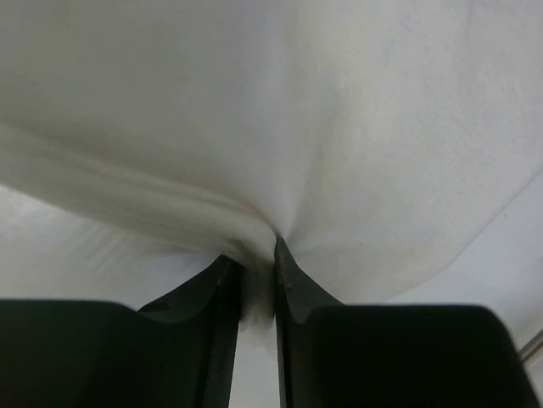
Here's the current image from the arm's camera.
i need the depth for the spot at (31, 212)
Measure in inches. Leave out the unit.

4.5

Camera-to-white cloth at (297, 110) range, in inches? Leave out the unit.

5.3

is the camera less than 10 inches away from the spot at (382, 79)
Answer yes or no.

yes

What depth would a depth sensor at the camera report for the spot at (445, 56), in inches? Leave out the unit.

5.8

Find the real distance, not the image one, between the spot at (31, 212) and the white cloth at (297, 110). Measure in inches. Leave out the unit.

4.1

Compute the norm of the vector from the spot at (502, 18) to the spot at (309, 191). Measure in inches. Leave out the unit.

4.5

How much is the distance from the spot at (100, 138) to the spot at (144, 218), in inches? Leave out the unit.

1.3

